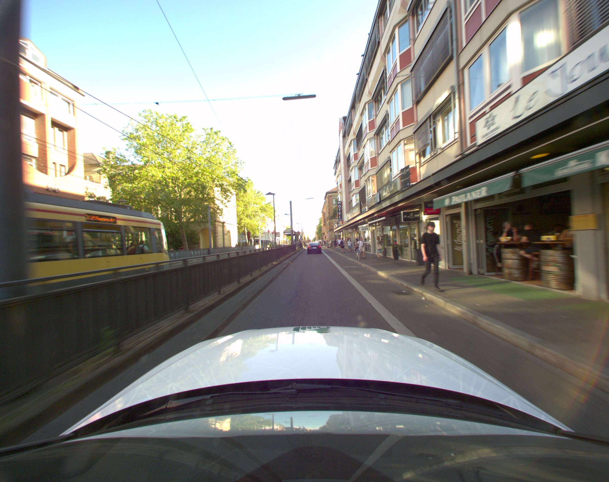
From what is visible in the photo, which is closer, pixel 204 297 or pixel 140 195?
pixel 204 297

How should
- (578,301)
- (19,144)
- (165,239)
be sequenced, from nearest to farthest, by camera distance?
(19,144)
(578,301)
(165,239)

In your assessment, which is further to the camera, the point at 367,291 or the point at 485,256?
the point at 485,256

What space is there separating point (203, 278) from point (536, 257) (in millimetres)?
8372

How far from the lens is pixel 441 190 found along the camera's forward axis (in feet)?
27.2

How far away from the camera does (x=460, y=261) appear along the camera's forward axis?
9.50 metres

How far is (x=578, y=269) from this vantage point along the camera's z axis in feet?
15.4

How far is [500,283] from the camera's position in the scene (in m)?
6.23

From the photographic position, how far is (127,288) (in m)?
2.76

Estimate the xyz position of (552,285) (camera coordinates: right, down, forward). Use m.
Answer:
(5.72, 1.06, 5.34)

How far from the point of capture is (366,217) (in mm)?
18757

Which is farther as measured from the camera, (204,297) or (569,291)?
(569,291)

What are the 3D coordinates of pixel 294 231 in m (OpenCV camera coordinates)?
(-2.00, -1.05, 30.74)

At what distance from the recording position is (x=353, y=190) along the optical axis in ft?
84.5

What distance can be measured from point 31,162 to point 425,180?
9448 millimetres

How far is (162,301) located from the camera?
3.40 meters

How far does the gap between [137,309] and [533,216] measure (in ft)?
43.8

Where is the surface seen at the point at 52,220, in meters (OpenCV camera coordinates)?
(-7.92, -0.59, 7.04)

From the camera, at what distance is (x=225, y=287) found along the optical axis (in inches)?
227

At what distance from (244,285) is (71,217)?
641 centimetres

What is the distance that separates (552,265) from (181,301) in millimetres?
8047

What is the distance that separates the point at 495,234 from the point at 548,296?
10.5ft

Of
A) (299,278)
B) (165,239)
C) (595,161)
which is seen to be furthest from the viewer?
(165,239)
